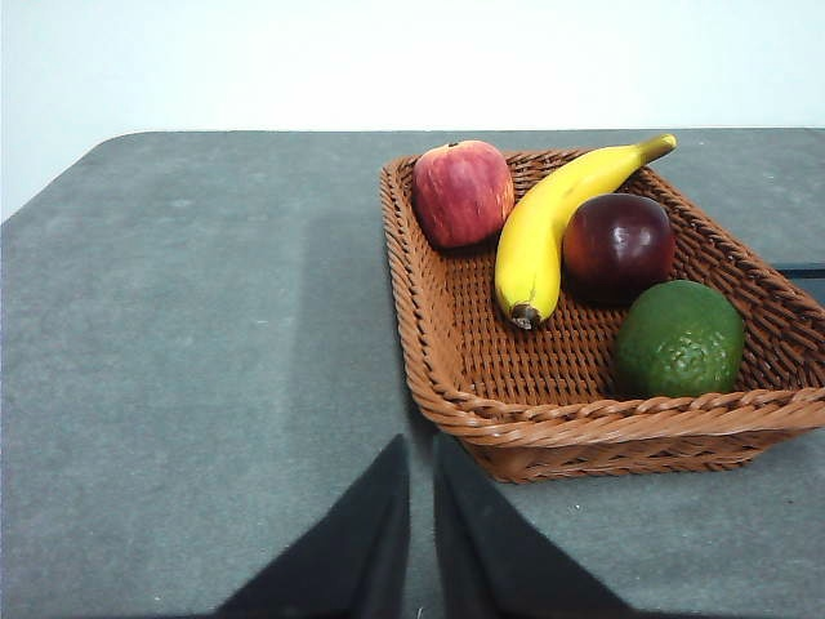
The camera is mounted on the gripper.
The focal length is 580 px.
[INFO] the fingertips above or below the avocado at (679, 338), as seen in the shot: below
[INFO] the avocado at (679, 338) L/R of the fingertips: right
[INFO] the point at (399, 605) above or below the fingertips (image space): below
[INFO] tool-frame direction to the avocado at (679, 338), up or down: down
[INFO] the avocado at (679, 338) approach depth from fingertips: 5.4in
